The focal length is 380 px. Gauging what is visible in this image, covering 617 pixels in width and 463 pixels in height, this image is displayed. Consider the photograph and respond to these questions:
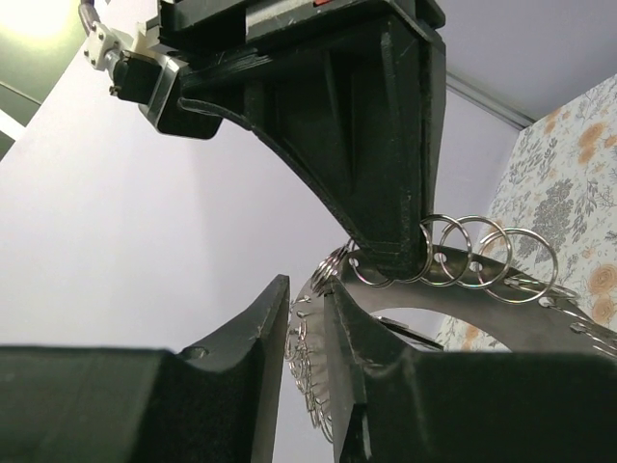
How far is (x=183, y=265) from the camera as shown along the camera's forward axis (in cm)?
72.7

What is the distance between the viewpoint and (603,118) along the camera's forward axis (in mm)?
582

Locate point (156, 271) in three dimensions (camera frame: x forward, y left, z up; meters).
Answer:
(0.718, 0.296, -0.067)

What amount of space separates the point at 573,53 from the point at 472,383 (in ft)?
2.77

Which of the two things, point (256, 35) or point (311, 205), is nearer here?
point (256, 35)

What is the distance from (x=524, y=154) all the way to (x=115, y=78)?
794mm

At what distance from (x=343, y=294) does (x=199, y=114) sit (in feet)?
0.48

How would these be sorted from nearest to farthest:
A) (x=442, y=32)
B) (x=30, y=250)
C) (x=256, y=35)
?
(x=256, y=35), (x=30, y=250), (x=442, y=32)

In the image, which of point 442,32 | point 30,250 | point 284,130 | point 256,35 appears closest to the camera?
point 256,35

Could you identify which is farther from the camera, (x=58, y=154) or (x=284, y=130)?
(x=58, y=154)

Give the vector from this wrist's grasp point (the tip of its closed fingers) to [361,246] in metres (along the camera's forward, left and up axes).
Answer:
(-0.019, -0.021, 0.015)

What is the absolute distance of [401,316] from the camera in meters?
0.77

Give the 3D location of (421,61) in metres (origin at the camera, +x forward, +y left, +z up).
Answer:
(0.121, -0.036, 0.057)

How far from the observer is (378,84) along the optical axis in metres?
0.12

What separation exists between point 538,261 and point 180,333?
2.055ft

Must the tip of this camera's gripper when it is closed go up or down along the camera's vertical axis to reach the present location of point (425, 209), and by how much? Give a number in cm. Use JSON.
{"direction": "up", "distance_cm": 2.8}

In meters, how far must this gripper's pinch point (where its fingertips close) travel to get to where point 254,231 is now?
0.62

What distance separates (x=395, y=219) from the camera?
0.398ft

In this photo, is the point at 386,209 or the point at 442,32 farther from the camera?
the point at 442,32

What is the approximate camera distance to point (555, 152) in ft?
2.16

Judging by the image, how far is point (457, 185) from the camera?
828 mm

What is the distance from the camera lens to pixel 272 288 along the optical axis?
0.12m

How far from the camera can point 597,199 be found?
0.51 meters

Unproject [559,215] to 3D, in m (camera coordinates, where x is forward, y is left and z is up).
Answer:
(0.568, -0.381, 0.032)

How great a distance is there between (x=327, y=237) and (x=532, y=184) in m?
0.40

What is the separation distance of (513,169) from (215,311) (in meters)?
0.68

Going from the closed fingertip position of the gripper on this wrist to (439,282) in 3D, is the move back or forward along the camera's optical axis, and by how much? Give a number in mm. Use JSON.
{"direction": "back", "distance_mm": 24}
